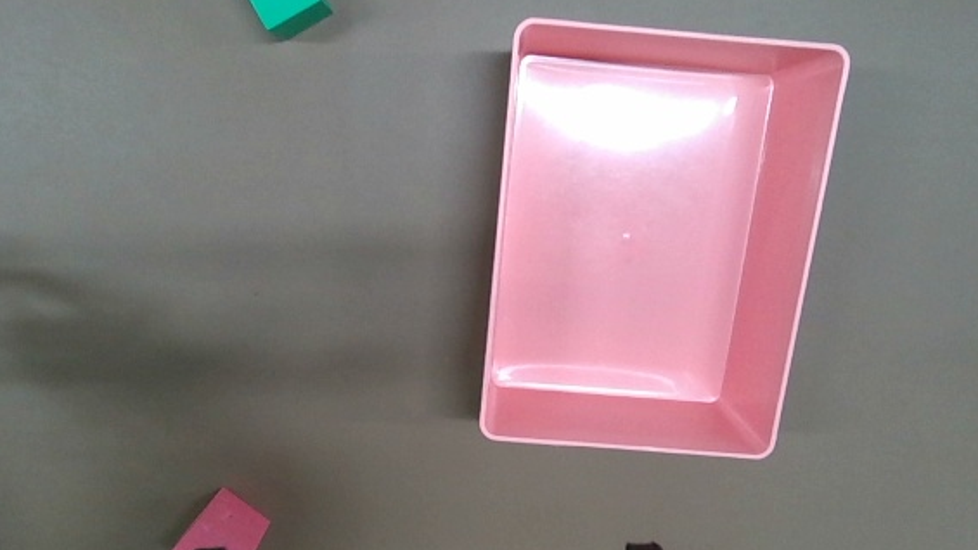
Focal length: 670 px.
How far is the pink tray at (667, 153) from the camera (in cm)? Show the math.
Actual size ≈ 25.4 cm
Edges: (499, 227), (809, 255)
Size in pixels = sqrt((809 - 499)^2 + (255 - 227)^2) = 311 px
Distance = focal length * actual size / size in pixels = 670 * 25.4 / 311 = 54.7 cm
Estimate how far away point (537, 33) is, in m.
0.494
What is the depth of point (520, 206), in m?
0.597
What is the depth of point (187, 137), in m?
0.583
